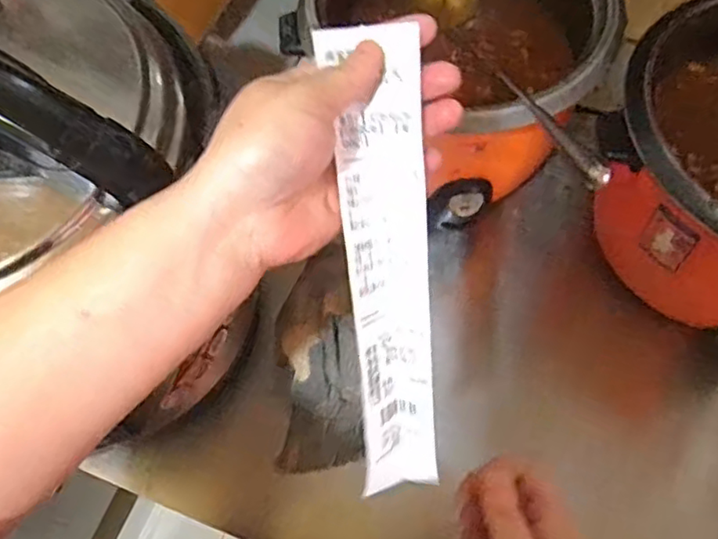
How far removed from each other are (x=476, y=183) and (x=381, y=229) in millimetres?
302

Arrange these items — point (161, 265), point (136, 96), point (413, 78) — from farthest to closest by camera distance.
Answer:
point (136, 96)
point (413, 78)
point (161, 265)

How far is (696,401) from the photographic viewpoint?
65.8 centimetres

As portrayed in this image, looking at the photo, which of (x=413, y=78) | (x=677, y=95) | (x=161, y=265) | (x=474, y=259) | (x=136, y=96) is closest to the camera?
(x=161, y=265)

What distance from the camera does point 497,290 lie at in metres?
0.701

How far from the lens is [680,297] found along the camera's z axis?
589 mm

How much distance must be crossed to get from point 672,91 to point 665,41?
0.244 feet

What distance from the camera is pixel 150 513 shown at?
1253 mm

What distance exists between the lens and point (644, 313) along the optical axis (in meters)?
0.702

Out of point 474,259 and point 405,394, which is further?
point 474,259

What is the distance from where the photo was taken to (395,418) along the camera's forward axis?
356 millimetres

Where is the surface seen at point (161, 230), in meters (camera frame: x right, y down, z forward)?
(-0.086, -0.017, 0.269)

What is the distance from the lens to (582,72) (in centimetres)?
52.2

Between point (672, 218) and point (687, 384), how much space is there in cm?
23.4

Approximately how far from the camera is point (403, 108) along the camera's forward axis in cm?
31.0

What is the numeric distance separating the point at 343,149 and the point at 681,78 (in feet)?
1.500

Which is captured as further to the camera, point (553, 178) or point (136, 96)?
point (553, 178)

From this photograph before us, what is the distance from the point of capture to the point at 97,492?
1.082 meters

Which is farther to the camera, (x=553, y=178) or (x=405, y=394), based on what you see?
(x=553, y=178)

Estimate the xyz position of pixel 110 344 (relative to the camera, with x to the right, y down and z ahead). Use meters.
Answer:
(-0.108, 0.032, 0.268)

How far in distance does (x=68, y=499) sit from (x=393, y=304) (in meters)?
0.956

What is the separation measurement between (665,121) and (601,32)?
0.113m

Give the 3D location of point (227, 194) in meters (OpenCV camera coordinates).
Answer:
(-0.057, -0.032, 0.270)
